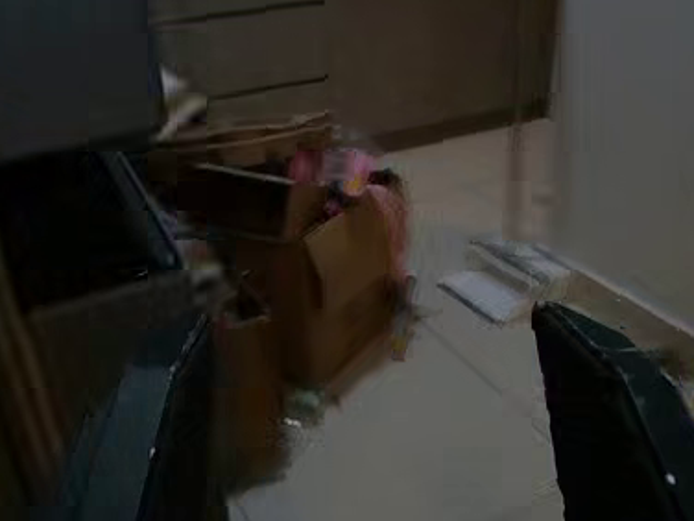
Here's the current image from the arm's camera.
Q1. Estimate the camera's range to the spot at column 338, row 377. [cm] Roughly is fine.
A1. 132 cm.

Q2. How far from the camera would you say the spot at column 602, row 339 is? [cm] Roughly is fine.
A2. 10 cm.

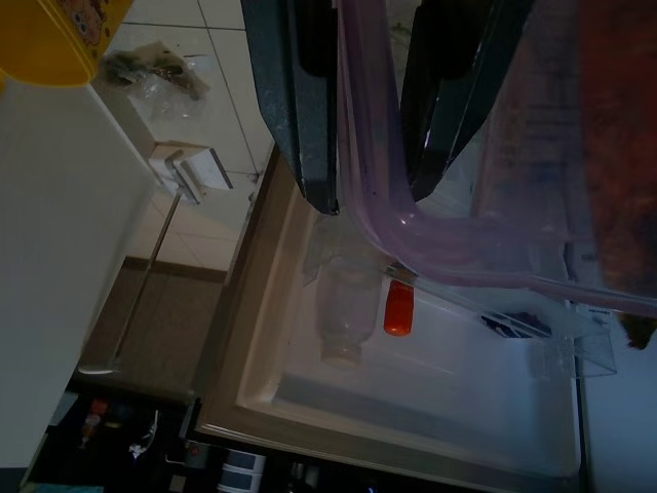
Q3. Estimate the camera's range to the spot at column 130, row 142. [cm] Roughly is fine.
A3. 112 cm.

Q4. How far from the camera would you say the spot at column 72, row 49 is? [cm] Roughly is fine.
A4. 78 cm.

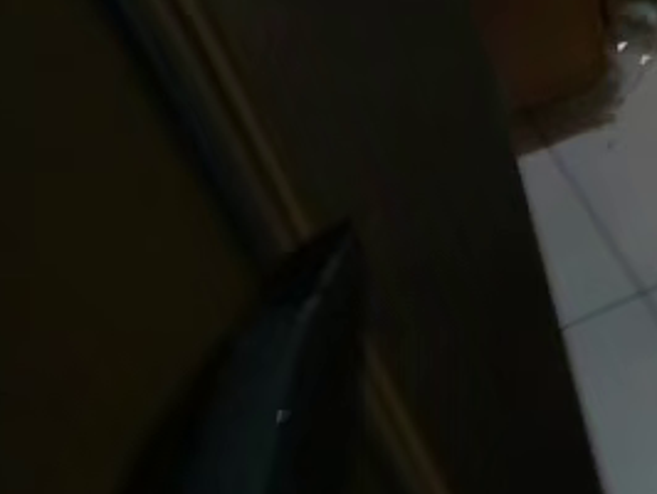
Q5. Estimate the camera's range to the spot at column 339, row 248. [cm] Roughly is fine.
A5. 10 cm.

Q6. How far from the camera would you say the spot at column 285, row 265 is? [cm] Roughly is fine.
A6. 10 cm.

